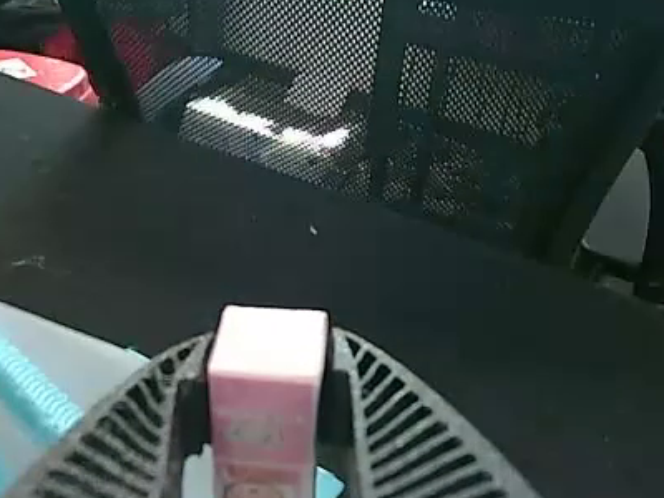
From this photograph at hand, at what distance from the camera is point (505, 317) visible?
0.422 m

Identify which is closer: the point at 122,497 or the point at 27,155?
the point at 122,497

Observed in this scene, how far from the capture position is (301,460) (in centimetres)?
12.6

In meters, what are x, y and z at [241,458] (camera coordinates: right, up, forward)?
(-0.015, -0.035, 0.126)

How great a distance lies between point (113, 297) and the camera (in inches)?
16.66

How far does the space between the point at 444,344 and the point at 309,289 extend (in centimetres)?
8.3

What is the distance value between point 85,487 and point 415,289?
35.4 centimetres

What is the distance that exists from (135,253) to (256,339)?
13.68 inches

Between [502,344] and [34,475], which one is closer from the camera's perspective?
[34,475]

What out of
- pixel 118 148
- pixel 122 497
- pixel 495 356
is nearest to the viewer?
pixel 122 497

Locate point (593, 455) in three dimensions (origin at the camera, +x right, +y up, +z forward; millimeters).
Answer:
(120, -94, 352)

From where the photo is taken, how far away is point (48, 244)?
1.507 ft

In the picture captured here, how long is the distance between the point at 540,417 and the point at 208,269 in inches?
7.98

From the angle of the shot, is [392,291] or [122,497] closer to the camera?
[122,497]

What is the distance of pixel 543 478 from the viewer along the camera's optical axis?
342 millimetres

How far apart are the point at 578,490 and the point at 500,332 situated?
98 millimetres

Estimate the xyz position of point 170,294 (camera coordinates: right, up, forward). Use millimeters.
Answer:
(-92, -26, 428)

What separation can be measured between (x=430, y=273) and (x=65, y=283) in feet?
0.701

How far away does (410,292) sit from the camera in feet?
1.425

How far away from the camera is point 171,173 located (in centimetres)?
52.9

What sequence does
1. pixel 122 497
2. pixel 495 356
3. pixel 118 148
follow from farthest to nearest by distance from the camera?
pixel 118 148 > pixel 495 356 > pixel 122 497

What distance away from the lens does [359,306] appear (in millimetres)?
424

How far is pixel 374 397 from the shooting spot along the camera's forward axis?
10.9 cm
